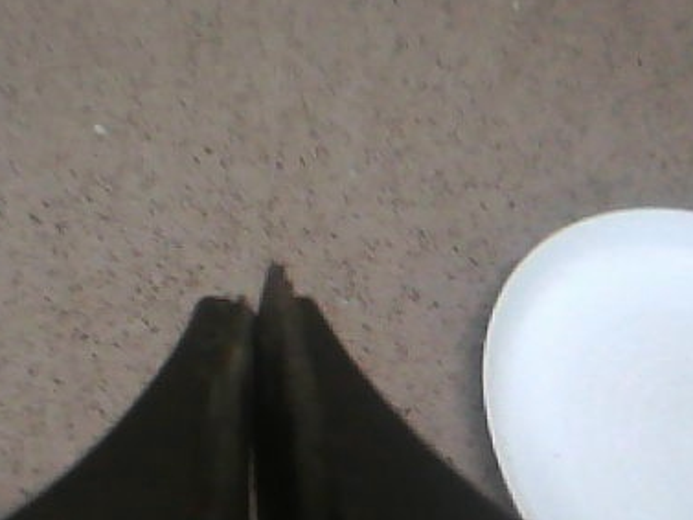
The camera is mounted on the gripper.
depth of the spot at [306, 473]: 8.0 cm
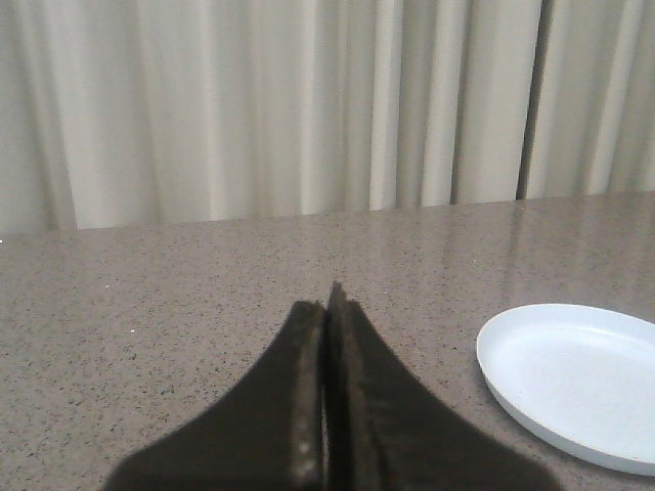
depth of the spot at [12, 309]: 49.9 cm
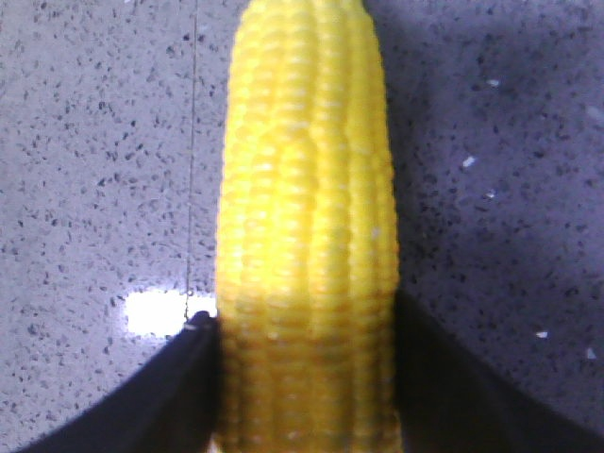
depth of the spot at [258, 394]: 10.0 cm
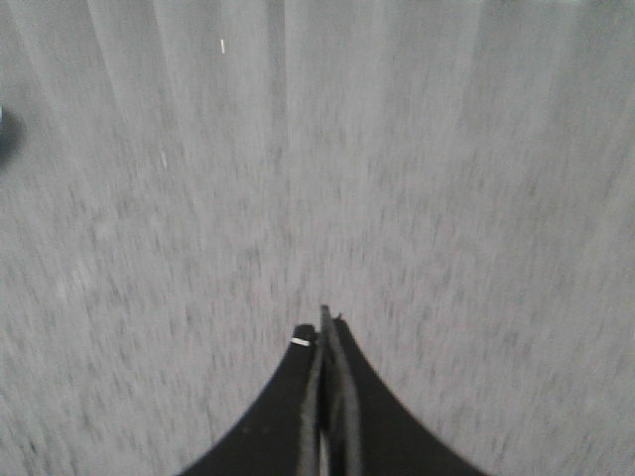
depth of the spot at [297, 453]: 6.5 cm
